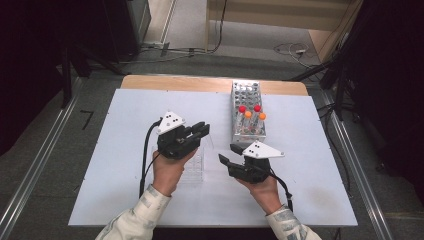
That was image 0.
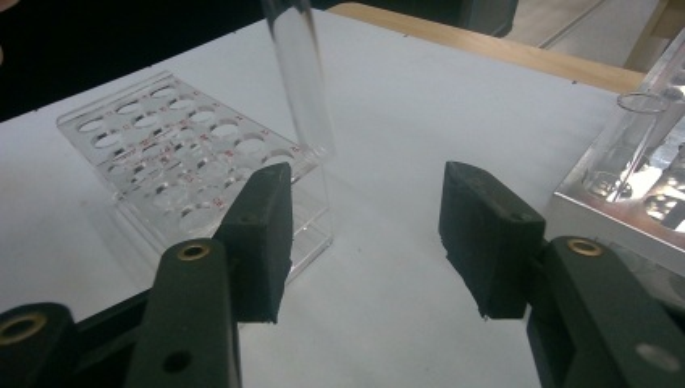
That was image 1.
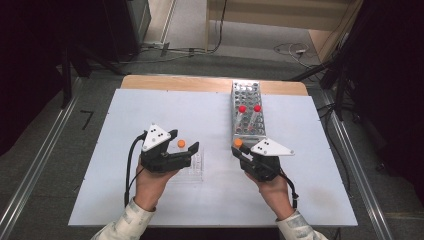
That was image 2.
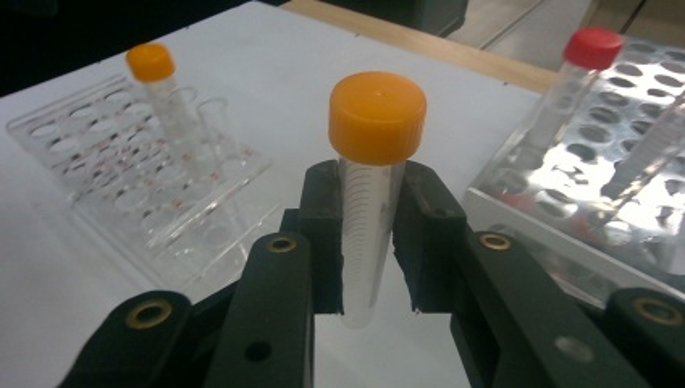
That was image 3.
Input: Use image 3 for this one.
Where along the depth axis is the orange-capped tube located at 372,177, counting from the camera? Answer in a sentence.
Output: Looking through the camera, the orange-capped tube located at 372,177 is about 7.4 cm away.
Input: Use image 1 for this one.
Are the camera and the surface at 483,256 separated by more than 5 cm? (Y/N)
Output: Y
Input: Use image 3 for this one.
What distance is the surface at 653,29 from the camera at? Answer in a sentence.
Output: The camera sees the surface at 653,29 at a depth of 112.1 cm.
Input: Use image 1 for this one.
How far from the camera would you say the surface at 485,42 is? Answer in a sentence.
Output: The distance from the camera to the surface at 485,42 is 46.0 cm.
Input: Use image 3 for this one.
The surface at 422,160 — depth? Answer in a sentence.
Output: The z-distance from the camera to the surface at 422,160 is 30.0 cm.
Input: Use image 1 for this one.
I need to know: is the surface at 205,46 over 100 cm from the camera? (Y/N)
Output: N
